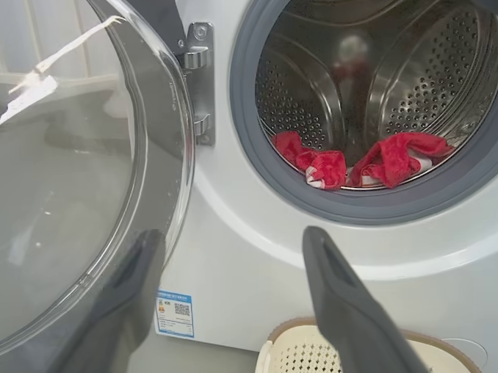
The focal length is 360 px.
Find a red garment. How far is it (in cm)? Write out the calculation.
Position in the image: (406, 152)
Edges: (351, 185), (435, 135)
Span in pixels = √((435 - 351)² + (185 - 135)²) = 98 px
True span ≈ 13.9 cm
Distance from the camera = focal length × true span / span in pixels = 360 × 13.9 / 98 = 51.1 cm
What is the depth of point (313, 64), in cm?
74.6
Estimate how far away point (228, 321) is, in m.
0.619
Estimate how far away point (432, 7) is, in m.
0.640
